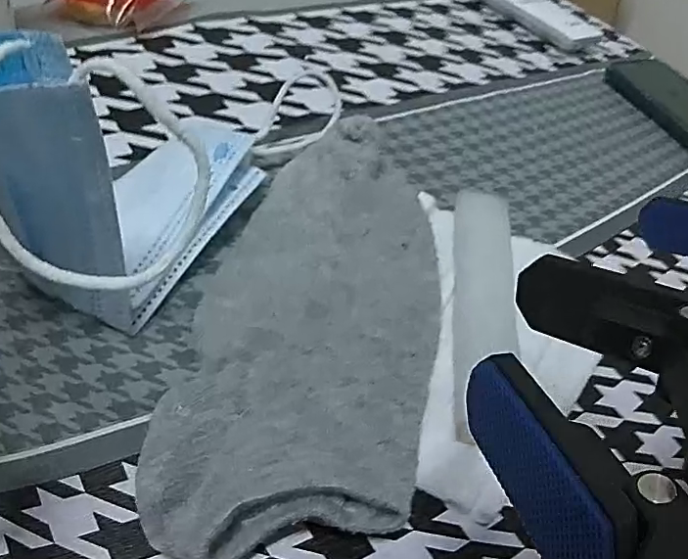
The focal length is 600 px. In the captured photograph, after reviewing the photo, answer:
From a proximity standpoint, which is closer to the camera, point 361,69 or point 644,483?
point 644,483

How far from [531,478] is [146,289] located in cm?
13.6

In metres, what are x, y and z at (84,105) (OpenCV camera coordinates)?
(-0.055, -0.037, 0.116)

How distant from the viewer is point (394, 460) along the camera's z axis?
16.5cm

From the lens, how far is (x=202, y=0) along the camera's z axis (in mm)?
359

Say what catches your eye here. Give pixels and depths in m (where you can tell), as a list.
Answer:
- blue face mask (67, 188): 0.135 m
- folded white cloth (458, 442)
- pale foam bar (484, 286): 0.213 m
- grey sock (310, 336): 0.182 m

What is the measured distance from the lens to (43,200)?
0.137m

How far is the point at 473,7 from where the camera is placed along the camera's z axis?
42.8 centimetres

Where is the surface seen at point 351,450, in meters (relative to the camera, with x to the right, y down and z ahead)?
(0.003, 0.046, 0.160)

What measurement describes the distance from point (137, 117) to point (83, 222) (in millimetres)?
131

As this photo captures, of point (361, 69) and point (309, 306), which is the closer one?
point (309, 306)

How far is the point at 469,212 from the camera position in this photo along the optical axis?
0.769 feet

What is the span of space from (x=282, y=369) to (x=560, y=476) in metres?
0.100

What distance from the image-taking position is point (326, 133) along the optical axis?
26.6cm

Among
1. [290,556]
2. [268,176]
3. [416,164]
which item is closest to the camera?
[290,556]

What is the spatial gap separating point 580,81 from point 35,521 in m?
0.384

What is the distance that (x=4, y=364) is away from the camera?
0.532ft

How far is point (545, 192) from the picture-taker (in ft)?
0.891
